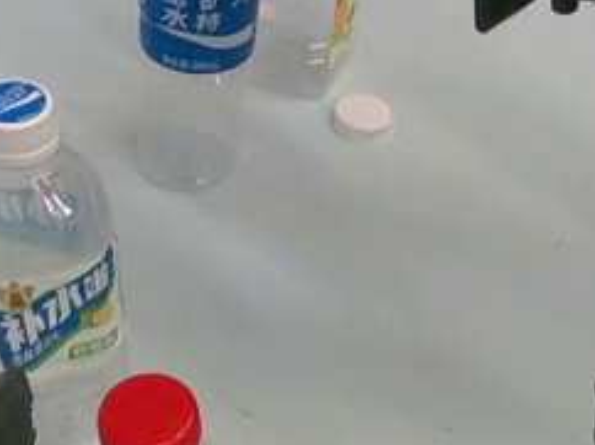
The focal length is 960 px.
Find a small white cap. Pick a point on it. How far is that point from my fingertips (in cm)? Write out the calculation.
Where the fingertips would meet: pixel (311, 392), depth ≈ 14.9 cm
Small white cap: pixel (15, 124), depth ≈ 34.6 cm
Forward = object depth - fingertip depth = 34.6 - 14.9 = 19.7 cm
Right of the fingertips ≈ -10.9 cm
Down from the fingertips ≈ -7.3 cm
Straight-line distance = √(forward² + right² + down²) = √(19.7² + (-10.9)² + (-7.3)²) = 23.7 cm
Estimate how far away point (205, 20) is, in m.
0.51
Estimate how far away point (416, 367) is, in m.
0.53
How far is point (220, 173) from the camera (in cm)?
60.7
